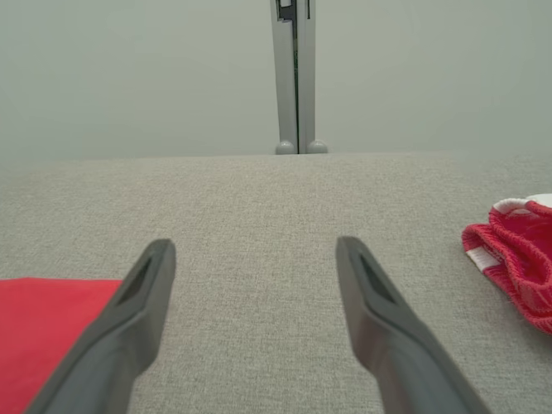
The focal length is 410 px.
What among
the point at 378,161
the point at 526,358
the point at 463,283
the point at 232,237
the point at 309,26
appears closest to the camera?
the point at 526,358

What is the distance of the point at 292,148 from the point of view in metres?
0.87

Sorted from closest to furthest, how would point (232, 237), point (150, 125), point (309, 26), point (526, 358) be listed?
point (526, 358) < point (232, 237) < point (309, 26) < point (150, 125)

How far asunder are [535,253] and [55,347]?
29.0 centimetres

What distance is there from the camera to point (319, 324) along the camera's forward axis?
26.5 cm

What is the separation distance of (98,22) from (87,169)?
1.381ft

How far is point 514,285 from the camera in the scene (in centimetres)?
25.1

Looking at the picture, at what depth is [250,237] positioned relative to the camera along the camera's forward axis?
1.129 feet

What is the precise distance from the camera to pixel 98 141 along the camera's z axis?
90.9 centimetres

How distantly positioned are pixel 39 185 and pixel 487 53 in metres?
0.73

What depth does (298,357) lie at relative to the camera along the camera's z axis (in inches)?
9.68

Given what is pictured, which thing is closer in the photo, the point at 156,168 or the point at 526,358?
the point at 526,358

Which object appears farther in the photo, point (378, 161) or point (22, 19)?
point (22, 19)

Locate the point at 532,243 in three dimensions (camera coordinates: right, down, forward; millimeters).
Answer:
(166, 24, 277)

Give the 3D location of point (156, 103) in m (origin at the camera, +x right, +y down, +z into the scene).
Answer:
(-0.253, -0.219, 0.846)

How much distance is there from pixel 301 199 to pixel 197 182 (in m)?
0.12

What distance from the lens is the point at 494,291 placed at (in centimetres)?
28.3

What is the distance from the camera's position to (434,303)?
0.28 m

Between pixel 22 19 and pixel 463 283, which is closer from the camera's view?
pixel 463 283

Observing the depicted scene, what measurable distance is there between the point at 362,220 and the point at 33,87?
0.83m

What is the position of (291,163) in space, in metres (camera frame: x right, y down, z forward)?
(0.018, -0.050, 0.481)

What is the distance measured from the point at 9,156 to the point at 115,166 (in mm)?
642

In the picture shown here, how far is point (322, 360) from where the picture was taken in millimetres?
243
